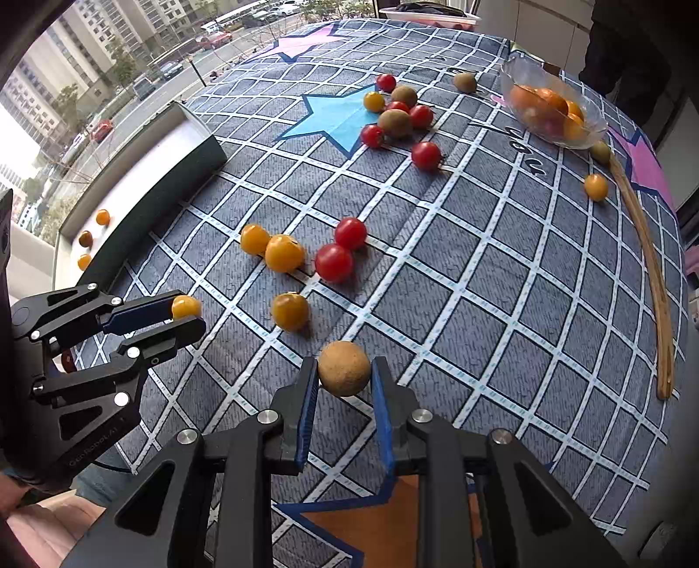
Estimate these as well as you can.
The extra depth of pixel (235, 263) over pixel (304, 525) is 2.5 inches.
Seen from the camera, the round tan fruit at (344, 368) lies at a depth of 4.3 inches.
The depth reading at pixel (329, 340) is 6.0 inches.
